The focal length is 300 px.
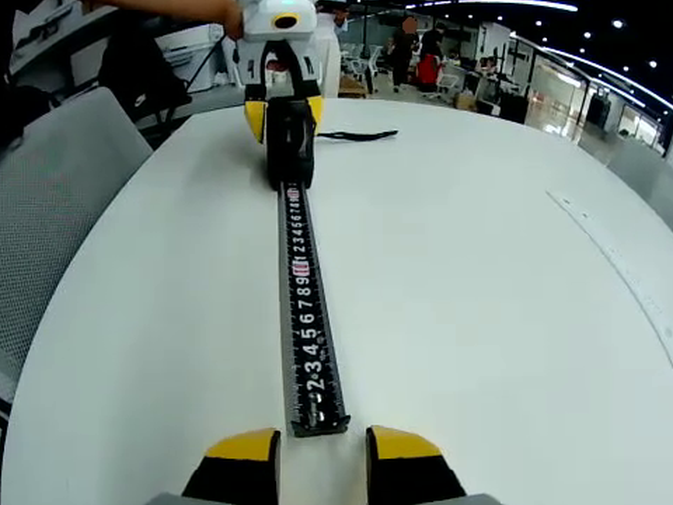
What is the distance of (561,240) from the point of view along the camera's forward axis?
25.9 cm

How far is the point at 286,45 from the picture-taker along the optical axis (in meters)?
0.275

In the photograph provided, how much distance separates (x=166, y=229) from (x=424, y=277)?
0.736ft

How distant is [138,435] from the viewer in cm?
10.8

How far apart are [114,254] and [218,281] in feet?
0.400

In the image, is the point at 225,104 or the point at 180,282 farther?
the point at 225,104

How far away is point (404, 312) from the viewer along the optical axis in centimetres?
18.0

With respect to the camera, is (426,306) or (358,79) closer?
(426,306)

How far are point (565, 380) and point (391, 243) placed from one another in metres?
0.167

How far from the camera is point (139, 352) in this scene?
0.147 m

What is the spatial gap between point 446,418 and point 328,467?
65 mm

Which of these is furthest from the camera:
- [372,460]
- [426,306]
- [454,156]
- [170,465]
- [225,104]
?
[225,104]

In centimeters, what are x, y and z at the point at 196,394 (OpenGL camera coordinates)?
(-7.4, -7.4, -13.2)

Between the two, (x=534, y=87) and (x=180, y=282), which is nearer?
(x=180, y=282)

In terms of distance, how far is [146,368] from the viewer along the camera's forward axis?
14.0cm

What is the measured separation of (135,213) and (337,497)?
0.311m

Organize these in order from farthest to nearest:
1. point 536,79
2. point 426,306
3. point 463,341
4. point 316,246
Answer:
point 536,79, point 316,246, point 426,306, point 463,341

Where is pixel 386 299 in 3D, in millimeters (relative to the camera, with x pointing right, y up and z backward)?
(32, -30, -188)

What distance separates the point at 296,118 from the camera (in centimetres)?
25.7

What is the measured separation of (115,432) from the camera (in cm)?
10.6

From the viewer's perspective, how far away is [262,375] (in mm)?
144

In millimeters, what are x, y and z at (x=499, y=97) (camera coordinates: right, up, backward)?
(2320, 2297, -3380)

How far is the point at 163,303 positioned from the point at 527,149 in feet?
2.175
